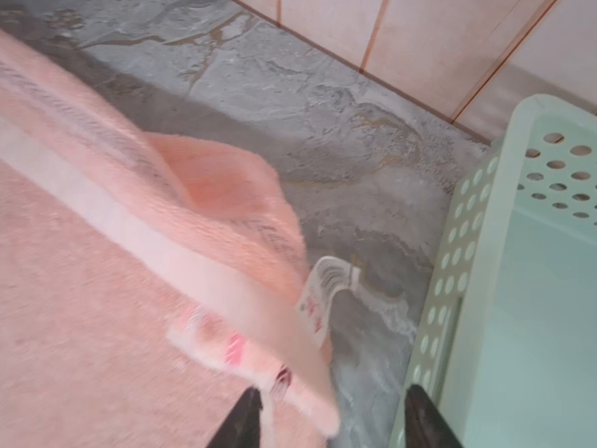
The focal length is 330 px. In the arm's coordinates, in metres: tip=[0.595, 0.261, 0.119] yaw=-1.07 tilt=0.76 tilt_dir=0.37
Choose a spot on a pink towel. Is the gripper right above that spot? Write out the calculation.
Pink towel: pixel (92, 253)
Going straight down, the gripper lands at: (309, 363)
Gap right in the picture ≈ -0.121 m
Gap up in the picture ≈ 0.056 m
Picture right, in the arm's axes = (cos(yaw), sin(yaw)) = (cos(-1.07), sin(-1.07)) = (0.480, -0.877)
Picture up, in the arm's axes = (-sin(yaw), cos(yaw)) = (0.877, 0.480)
Move = gap right × picture right + gap up × picture up = -0.121 × (0.480, -0.877) + 0.056 × (0.877, 0.480) = (-0.009, 0.133) m
New position = tip + move = (0.595, 0.261) + (-0.009, 0.133) = (0.586, 0.394) m
Length of the move = √((-0.009)² + 0.133²) = 0.133 m
Lined up (within 0.02 m)? 0.133 ≥ 0.02, so no
